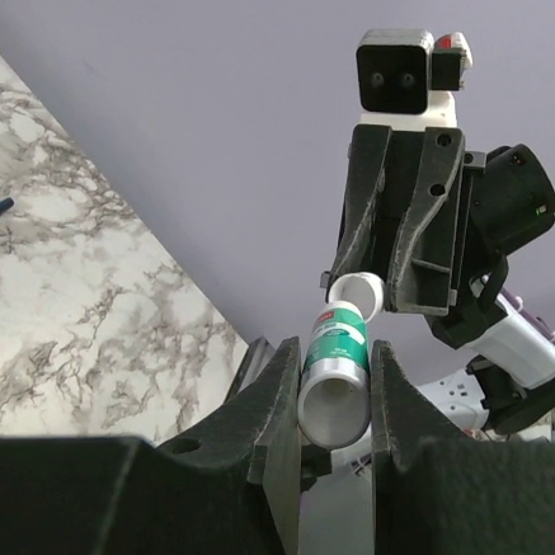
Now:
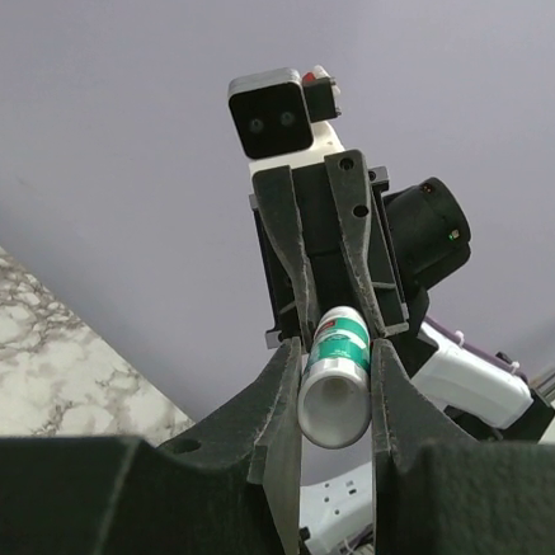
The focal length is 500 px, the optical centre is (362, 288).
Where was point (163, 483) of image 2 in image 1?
on the gripper
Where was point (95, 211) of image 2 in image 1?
[156, 104]
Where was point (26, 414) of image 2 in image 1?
[81, 292]
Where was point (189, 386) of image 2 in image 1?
[229, 291]
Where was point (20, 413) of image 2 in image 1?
[76, 291]
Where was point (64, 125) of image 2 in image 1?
[132, 9]
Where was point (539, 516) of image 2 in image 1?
on the gripper
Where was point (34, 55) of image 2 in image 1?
out of view
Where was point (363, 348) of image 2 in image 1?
moved
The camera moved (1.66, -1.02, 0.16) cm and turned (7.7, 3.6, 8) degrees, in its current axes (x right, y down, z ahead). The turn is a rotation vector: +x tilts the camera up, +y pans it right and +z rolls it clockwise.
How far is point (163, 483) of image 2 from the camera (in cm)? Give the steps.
Match in image 1: it moves with the camera, so can't triangulate
Estimated depth: about 3.1 cm
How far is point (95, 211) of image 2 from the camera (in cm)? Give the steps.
Match in image 1: (156, 104)
Lens distortion: small
Without the rotation = (156, 104) rotated by (-7.7, -3.6, -8) degrees = (107, 205)
Shift in x = 107 - 95 = 12 px
Pixels from centre = 107 - 362 = -255 px
Depth = (focal length * move right - pixels from centre * move ahead) / shift = (500 * 1.66 - (-255) * 0.16) / 12 = (830 - (-40.8)) / 12 = 870.8 / 12 = 72.6 cm
